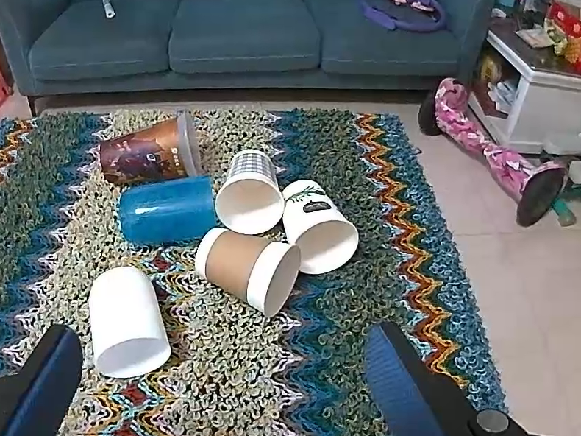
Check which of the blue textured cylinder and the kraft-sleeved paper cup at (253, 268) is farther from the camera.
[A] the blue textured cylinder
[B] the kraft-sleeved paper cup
[A]

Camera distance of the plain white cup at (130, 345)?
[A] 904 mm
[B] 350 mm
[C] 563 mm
[B]

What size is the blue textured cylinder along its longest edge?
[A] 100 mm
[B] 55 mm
[A]

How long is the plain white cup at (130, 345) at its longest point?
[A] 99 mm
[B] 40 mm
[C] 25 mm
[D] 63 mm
[A]

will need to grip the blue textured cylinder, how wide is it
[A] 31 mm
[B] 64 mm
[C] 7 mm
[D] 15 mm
[B]

